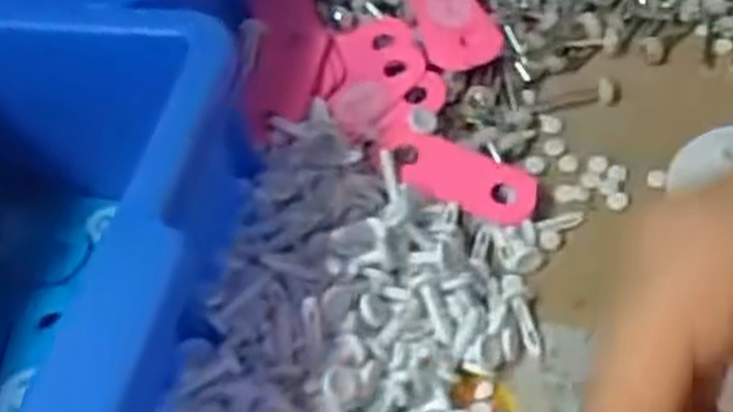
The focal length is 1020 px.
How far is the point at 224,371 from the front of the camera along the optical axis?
300 mm

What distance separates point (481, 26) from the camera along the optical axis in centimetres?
39.8

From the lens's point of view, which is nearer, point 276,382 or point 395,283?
point 276,382

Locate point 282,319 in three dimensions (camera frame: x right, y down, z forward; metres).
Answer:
(-0.025, 0.034, 0.313)

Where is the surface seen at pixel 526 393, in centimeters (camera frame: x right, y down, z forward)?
(5.1, 5.9, 32.1)

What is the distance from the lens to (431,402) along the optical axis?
0.316 meters

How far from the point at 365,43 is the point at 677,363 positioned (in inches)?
9.22

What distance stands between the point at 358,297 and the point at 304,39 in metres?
0.118

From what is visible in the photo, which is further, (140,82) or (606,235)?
(606,235)

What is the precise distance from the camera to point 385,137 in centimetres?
36.6

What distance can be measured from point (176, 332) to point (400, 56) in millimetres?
141

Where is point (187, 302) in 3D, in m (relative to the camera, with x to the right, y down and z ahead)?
(-0.054, 0.029, 0.314)

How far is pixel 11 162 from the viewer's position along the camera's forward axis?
367 mm

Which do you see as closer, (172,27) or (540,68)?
(172,27)

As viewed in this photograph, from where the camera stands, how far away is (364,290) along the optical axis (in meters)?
0.324

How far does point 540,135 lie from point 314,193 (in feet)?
0.320

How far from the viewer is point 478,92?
382 mm

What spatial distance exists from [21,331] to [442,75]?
0.172 m

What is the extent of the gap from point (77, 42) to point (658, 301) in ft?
0.650

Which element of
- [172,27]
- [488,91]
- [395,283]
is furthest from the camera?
[488,91]

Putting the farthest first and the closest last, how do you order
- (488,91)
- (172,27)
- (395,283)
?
(488,91)
(395,283)
(172,27)

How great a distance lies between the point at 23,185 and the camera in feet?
1.216

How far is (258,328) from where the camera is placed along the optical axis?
31.5 centimetres
